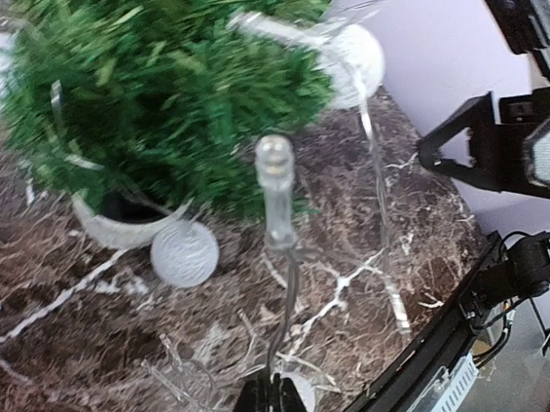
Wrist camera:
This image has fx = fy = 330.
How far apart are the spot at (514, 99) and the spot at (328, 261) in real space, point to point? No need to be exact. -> around 249 mm
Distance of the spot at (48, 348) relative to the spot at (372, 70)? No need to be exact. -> around 286 mm
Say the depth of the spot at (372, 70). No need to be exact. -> around 162 mm
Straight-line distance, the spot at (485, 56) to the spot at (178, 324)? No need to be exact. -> around 724 mm
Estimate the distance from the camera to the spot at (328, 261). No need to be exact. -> around 363 mm
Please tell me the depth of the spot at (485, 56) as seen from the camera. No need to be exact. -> around 554 mm
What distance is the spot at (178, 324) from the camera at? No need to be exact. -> around 255 mm
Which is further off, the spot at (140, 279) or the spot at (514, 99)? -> the spot at (140, 279)
